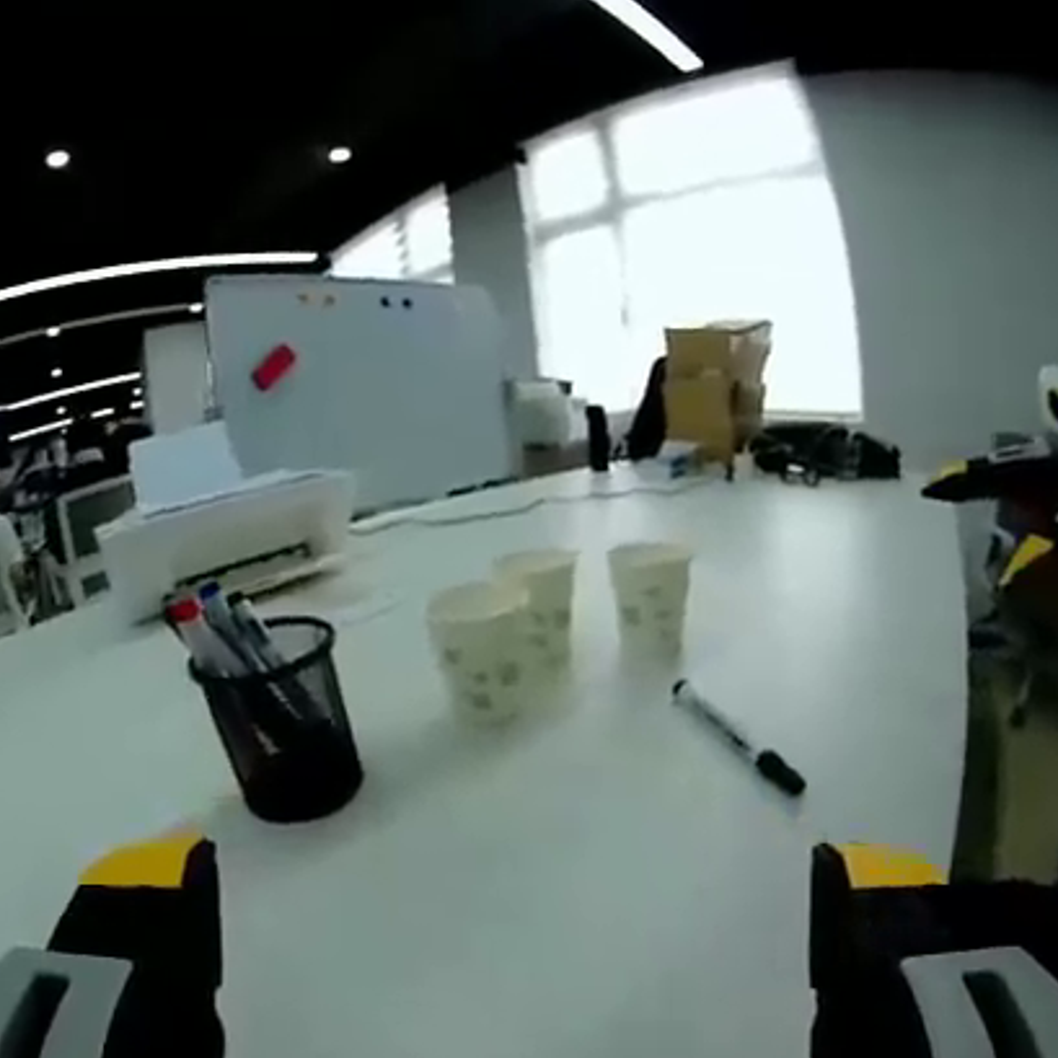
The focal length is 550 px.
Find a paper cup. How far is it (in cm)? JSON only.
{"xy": [474, 619], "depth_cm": 33.7}
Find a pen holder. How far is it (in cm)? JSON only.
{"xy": [280, 717], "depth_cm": 26.4}
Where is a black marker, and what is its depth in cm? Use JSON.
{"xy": [769, 761], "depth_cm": 27.1}
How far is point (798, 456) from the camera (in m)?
1.31
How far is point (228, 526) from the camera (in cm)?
74.8
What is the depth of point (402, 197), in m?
3.17
